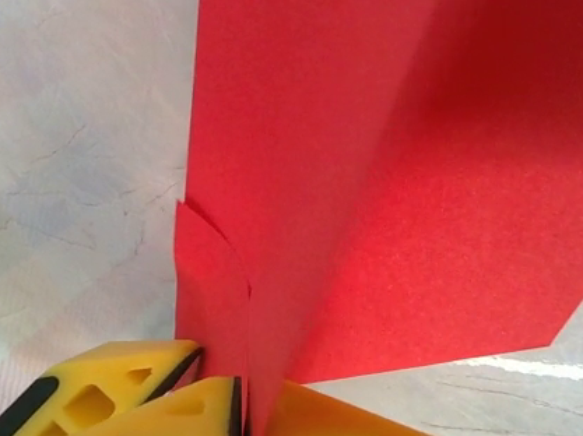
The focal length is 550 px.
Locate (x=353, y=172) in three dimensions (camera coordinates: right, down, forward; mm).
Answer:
(13, -10, 118)

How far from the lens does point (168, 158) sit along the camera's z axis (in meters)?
0.161

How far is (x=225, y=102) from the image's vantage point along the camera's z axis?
0.437ft

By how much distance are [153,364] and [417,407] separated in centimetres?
7.7

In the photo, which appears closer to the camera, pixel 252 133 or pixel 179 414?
pixel 179 414

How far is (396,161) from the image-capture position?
0.111 meters

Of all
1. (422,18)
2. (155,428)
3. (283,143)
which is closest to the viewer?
(155,428)

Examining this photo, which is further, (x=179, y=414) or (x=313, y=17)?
(x=313, y=17)

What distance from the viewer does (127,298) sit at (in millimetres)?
226

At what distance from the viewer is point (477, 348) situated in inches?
5.42

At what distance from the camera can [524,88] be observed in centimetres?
9.4

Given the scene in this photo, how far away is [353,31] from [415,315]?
7.1 centimetres

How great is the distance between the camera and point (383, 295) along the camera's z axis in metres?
0.136

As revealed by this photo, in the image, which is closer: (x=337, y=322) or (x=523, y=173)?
(x=523, y=173)

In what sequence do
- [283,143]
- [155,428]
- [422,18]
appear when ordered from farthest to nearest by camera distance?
[283,143], [422,18], [155,428]

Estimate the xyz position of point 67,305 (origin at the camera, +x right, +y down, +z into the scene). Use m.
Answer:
(-0.112, 0.044, 0.266)

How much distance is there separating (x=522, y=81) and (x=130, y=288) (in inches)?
6.72

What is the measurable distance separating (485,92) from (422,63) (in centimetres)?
1.2

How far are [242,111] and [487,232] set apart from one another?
0.199 ft

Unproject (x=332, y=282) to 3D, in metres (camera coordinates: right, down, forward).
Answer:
(0.010, 0.016, 0.139)

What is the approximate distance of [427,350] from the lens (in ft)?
0.477

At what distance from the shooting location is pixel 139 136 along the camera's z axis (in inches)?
6.37

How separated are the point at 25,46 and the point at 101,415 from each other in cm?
11.5
